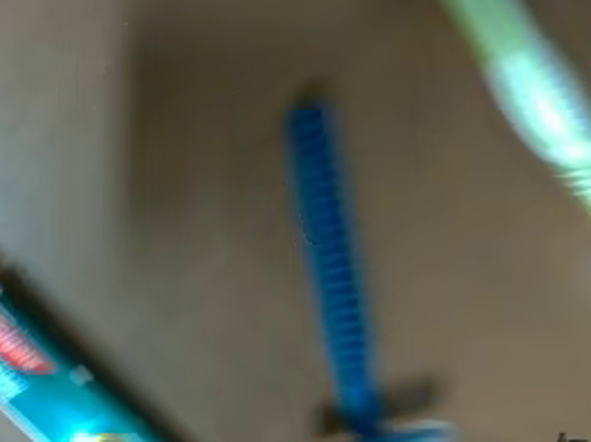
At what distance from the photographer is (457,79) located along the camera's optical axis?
0.768 ft

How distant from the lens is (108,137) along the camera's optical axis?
208mm

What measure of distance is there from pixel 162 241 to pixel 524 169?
0.117 meters

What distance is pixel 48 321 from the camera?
211 mm

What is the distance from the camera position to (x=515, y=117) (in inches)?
9.50

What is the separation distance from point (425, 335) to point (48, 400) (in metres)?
0.121

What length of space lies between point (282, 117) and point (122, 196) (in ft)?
0.174

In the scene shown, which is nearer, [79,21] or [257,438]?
[79,21]

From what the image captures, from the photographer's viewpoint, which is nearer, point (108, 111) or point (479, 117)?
point (108, 111)

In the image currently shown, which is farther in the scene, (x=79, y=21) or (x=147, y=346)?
(x=147, y=346)

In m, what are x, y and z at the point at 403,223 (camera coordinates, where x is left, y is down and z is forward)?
(-0.033, 0.001, 0.237)

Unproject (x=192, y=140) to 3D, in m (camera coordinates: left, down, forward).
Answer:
(0.031, -0.024, 0.215)

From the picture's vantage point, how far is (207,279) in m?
0.223

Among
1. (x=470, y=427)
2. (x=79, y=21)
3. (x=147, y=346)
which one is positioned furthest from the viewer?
(x=470, y=427)

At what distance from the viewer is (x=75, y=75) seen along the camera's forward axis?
0.202 m

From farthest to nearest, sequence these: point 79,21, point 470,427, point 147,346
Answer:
point 470,427 → point 147,346 → point 79,21

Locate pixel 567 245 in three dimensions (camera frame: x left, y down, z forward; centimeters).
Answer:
(-8.7, 0.8, 25.4)

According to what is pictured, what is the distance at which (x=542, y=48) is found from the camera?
0.238m

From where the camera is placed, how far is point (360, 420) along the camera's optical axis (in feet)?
0.793

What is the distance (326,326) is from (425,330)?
3.4cm

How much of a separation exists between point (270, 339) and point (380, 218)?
2.02 inches

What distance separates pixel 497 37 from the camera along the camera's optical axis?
230 mm

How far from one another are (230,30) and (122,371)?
4.25 inches
